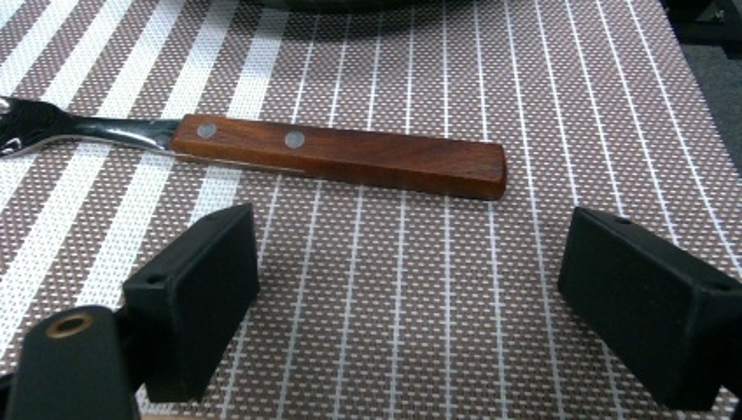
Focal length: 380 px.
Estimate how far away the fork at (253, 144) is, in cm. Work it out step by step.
Physical span ≈ 1.4 cm
Endpoints: (251, 168), (255, 121)
Span in pixels = √((255 − 251)² + (168 − 121)²) = 47 px
Distance from the camera = focal length × physical span ÷ span in pixels = 380 × 1.4 ÷ 47 = 11.3 cm
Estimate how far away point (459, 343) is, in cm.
9.3
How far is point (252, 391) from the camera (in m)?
0.089
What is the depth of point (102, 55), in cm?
14.4
